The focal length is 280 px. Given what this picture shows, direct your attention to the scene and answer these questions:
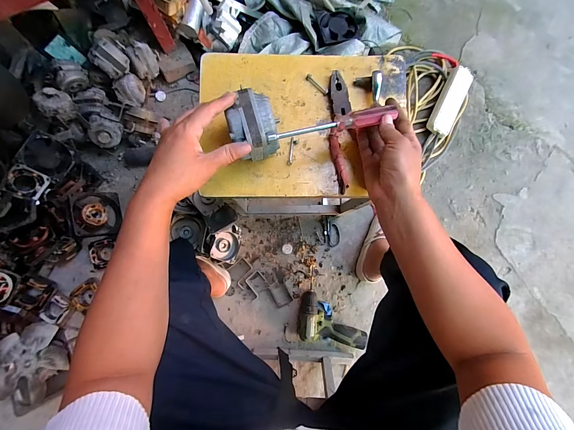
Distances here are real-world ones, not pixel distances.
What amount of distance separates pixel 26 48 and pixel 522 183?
1534 millimetres

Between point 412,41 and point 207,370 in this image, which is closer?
point 207,370

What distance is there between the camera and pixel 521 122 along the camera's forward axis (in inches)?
38.30

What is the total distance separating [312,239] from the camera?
2.805 feet

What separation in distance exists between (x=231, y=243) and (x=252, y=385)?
0.40 m

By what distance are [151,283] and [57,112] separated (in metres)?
0.68

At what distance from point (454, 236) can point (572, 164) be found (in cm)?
49.9

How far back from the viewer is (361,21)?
2.756ft

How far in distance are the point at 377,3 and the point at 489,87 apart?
1.641ft

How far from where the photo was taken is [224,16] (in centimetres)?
78.1

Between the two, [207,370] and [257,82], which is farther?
[257,82]

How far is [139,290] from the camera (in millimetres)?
293

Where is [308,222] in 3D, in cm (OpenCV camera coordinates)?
(6.9, 2.4, 86.5)

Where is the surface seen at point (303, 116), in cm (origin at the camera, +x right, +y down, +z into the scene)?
(2.7, -15.9, 44.4)

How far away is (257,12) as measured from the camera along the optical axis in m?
0.86

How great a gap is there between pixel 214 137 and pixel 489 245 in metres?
0.91

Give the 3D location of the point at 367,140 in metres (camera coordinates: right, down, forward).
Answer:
(0.116, -0.108, 0.397)

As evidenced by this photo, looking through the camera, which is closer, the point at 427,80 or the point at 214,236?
the point at 214,236

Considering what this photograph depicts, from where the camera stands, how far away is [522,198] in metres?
0.91

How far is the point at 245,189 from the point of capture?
0.43 metres

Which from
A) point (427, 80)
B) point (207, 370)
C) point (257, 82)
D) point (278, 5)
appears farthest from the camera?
point (427, 80)

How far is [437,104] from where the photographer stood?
892mm

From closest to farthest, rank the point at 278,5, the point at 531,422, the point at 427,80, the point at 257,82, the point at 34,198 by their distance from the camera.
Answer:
1. the point at 531,422
2. the point at 257,82
3. the point at 34,198
4. the point at 278,5
5. the point at 427,80
